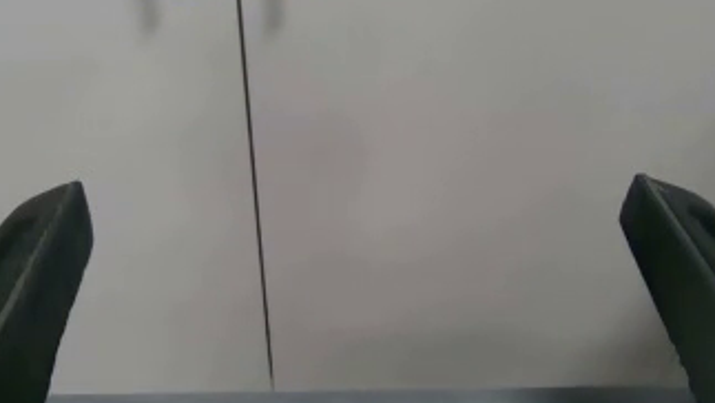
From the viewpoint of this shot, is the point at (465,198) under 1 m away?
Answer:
Yes
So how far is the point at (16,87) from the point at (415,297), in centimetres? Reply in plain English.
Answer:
The distance separating the point at (16,87) and the point at (415,297) is roughly 39.7 cm.
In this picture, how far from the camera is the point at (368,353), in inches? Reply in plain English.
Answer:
The distance from the camera to the point at (368,353) is 29.4 in.
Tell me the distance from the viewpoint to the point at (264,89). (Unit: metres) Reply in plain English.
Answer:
The point at (264,89) has a depth from the camera of 0.522 m.
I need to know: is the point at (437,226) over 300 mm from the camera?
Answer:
Yes
